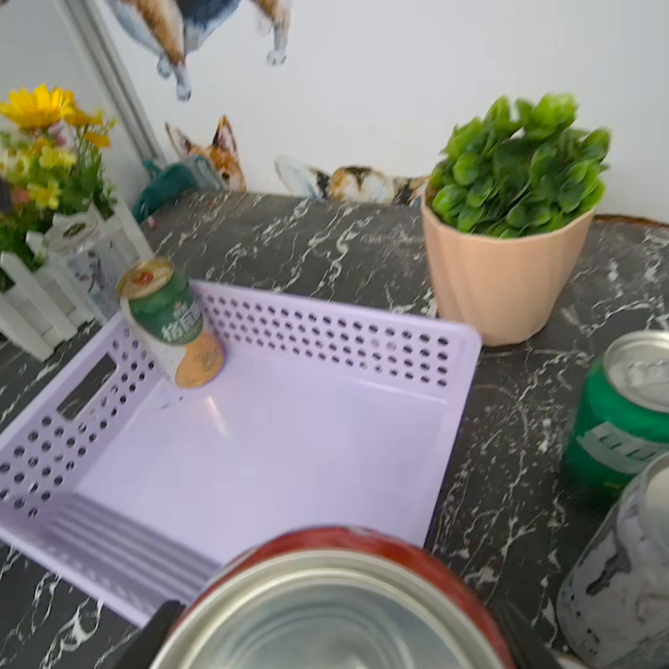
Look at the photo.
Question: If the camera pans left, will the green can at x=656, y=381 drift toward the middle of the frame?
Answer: no

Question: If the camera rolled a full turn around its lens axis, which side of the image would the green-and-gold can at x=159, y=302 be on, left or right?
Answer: left

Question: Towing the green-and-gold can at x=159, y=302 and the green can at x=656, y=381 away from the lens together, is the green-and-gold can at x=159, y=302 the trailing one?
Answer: no

